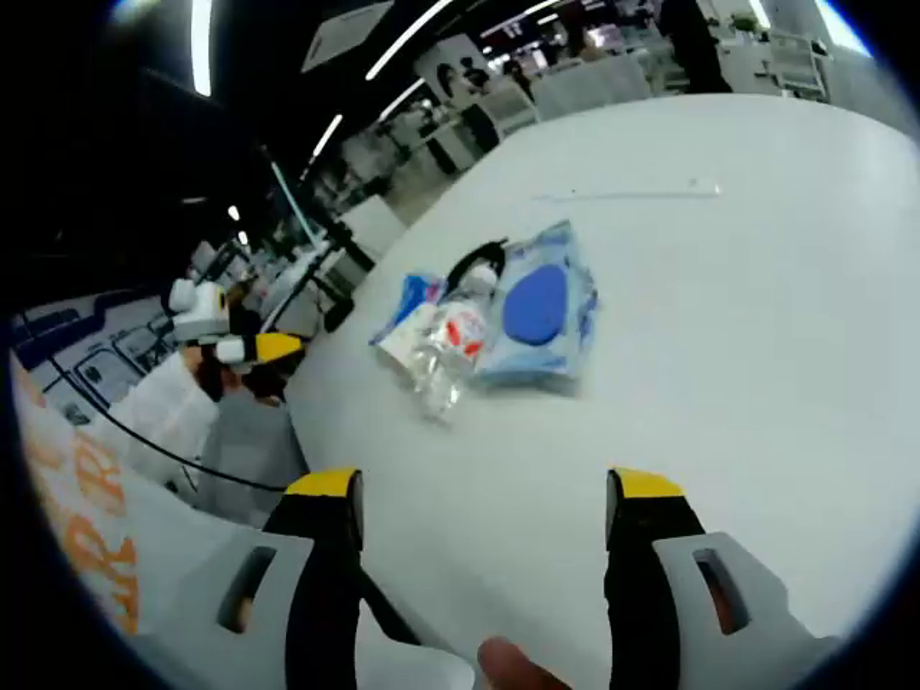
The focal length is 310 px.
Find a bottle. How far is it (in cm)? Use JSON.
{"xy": [452, 341], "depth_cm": 29.6}
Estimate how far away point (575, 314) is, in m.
0.276
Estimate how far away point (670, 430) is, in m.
0.173
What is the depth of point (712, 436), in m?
0.151
